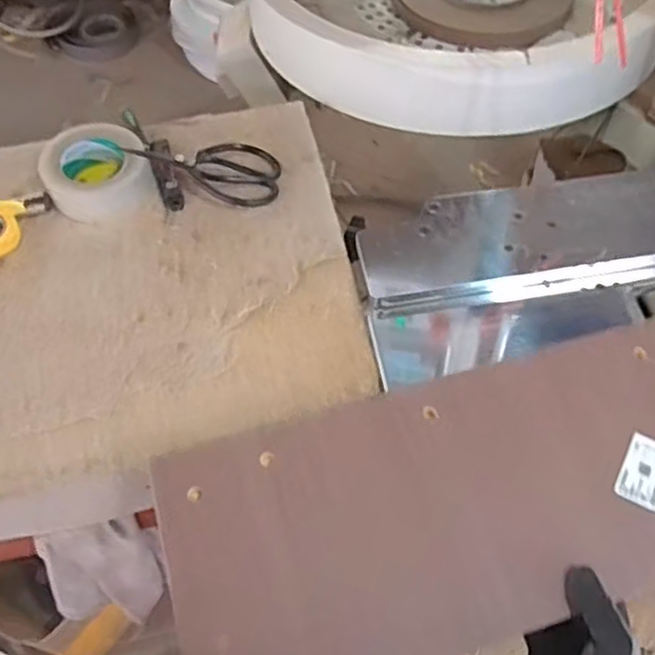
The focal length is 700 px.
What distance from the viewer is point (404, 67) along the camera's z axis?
934mm

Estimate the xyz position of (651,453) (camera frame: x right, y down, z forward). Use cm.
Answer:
(28.5, 11.1, 58.2)

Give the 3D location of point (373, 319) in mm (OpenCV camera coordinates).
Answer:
(54, -8, 787)

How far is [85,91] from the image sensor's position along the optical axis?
2504 millimetres

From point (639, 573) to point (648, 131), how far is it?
27.25 inches

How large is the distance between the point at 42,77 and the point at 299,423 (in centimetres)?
231.1

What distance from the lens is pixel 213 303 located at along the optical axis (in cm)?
81.4

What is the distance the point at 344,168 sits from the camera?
2395 mm

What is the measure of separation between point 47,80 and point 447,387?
2329 mm

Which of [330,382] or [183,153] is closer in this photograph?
[330,382]

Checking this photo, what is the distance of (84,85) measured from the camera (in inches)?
99.33

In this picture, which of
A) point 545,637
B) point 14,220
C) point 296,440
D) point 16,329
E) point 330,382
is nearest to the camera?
point 545,637

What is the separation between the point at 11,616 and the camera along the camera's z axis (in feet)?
3.961

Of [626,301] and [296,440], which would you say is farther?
[626,301]

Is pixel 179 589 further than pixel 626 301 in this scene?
No

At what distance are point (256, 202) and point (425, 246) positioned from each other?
8.85 inches

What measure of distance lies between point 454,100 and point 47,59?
207.2 centimetres

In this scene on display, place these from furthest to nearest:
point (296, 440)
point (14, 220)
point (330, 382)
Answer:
point (14, 220)
point (330, 382)
point (296, 440)

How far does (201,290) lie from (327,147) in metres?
1.682

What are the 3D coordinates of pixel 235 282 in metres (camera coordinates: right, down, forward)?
(-0.102, -0.049, 0.829)

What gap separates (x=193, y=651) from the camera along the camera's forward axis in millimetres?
528

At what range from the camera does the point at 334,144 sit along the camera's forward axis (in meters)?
2.413

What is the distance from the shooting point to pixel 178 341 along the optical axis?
786 mm
